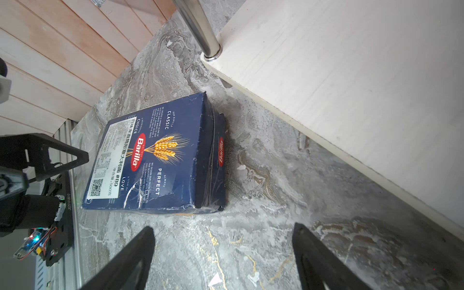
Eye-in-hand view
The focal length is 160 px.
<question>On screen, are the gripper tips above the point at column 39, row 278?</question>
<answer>yes</answer>
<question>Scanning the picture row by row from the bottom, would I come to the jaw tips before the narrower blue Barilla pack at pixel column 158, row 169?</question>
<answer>yes</answer>
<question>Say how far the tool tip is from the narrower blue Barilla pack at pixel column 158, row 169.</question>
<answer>0.135 m</answer>
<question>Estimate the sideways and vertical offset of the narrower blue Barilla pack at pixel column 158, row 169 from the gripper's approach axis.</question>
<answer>left 0.081 m / down 0.030 m</answer>
